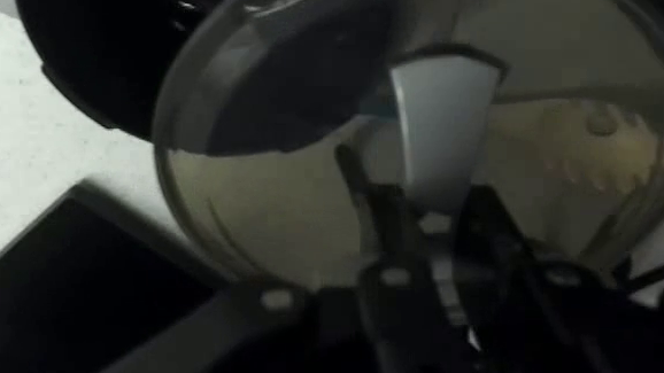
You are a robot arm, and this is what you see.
Operator: Give the depth of point x=468, y=284 relative to the camera. Answer in a sentence.
Robot: The distance between the lens and point x=468, y=284 is 6.0 in.
Operator: How do point x=86, y=181 and point x=290, y=300 compare, which is closer to the camera? Answer in a sentence.
Robot: Depth-wise, of point x=86, y=181 and point x=290, y=300, the nearer is point x=290, y=300.
Operator: Depth to point x=51, y=62, please. Answer in a sentence.
Robot: The camera is separated from point x=51, y=62 by 9.8 in.
Operator: Point x=28, y=371 or point x=249, y=305: which one is nearer the camera? Answer in a sentence.
Robot: The nearer to the camera, of point x=28, y=371 and point x=249, y=305, is point x=249, y=305.
Operator: Please determine how far apart point x=290, y=300 and point x=86, y=181 are. Answer in a sentence.
Robot: Point x=86, y=181 lies at a distance from point x=290, y=300 of about 11.9 in.
Operator: Please report the distance between the lens and point x=472, y=1. Answer in a sentence.
Robot: From the viewpoint of this photo, point x=472, y=1 is 5.9 in away.
